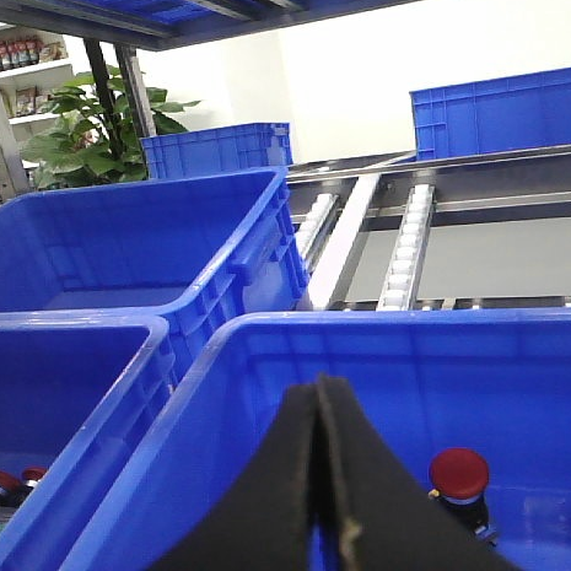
Image-space vertical direction needed to move the red button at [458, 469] onto the crate at [556, 107]: up or down?

Up

Is the red button too wide for gripper fingers that max out at 1 inch? Write 1 for yes and 0 for no.

1

Which side of the image would the crate at [556, 107] move toward on its way to the red button, the left or the right?

Left

Measured from the camera, is the red button closer or farther than the crate at [556, 107]?

Closer

